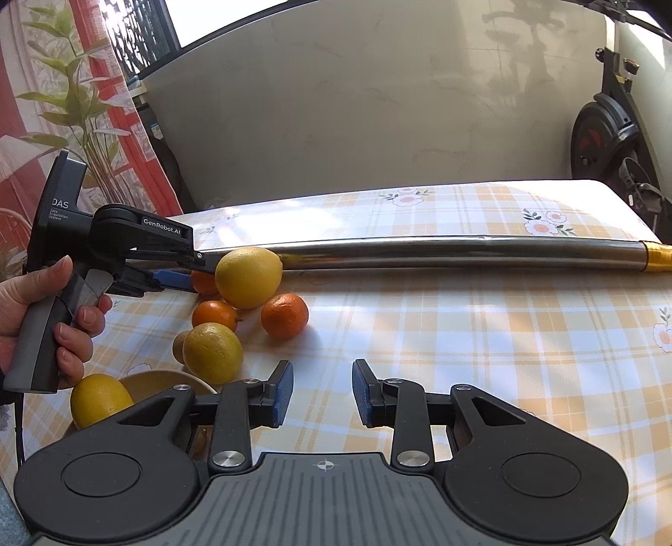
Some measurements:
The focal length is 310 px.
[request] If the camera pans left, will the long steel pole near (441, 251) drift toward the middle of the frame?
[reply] No.
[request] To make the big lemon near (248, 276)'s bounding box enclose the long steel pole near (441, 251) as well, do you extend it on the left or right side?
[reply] Right.
